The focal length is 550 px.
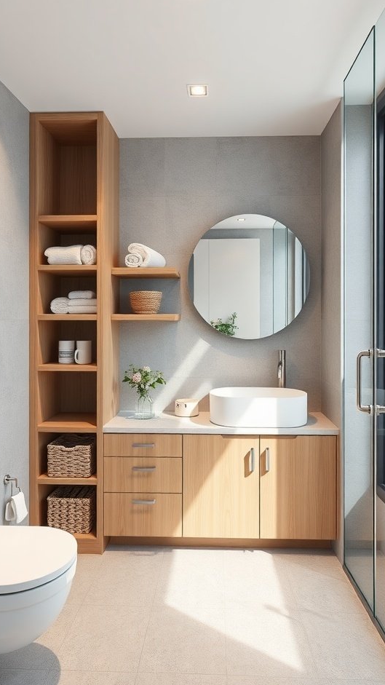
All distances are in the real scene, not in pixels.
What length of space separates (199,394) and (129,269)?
94 cm

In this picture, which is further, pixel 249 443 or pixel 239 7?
pixel 249 443

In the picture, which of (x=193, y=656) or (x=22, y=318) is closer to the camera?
(x=193, y=656)

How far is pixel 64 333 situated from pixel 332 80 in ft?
6.99

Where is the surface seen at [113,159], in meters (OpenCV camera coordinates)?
(-0.48, -1.12, 3.34)

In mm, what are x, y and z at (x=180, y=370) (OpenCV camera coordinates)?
(-80, 179, 3543)

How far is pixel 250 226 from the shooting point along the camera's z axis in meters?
3.46

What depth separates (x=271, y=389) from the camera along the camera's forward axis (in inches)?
134

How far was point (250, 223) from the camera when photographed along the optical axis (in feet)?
11.4

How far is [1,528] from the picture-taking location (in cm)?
225

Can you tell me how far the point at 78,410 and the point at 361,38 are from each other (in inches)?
101

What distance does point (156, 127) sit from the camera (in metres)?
3.29

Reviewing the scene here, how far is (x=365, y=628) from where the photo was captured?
7.78ft

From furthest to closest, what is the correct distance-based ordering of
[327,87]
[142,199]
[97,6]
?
[142,199] > [327,87] > [97,6]

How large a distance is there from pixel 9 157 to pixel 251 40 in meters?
1.31

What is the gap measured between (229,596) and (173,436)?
86cm

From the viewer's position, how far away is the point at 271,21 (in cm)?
214

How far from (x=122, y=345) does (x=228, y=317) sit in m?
0.71

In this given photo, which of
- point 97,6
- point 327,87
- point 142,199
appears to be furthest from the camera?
point 142,199

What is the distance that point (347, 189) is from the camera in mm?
2695

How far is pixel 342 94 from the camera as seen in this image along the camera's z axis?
284 centimetres

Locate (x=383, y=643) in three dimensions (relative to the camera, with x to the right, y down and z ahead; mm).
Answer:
(778, 1227, 2260)

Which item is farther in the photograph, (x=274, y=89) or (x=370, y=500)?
(x=274, y=89)
